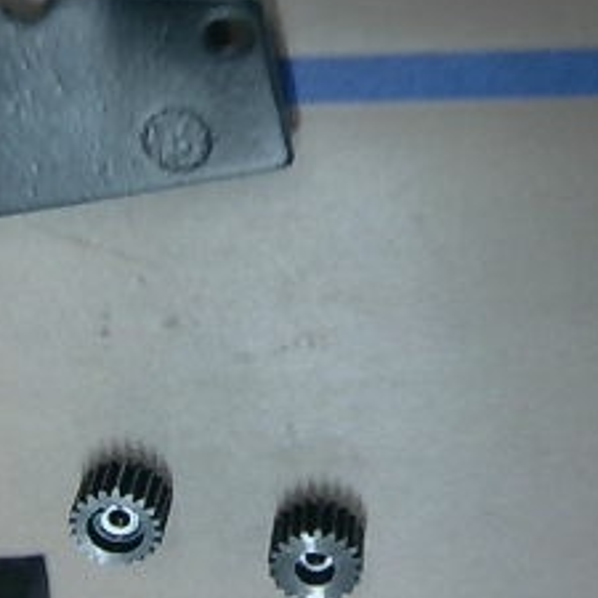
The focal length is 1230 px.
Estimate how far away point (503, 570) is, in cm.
28.9
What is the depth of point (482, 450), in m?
0.277
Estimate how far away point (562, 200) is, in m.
0.254
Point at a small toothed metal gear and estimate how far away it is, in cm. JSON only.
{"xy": [320, 532], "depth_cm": 27.7}
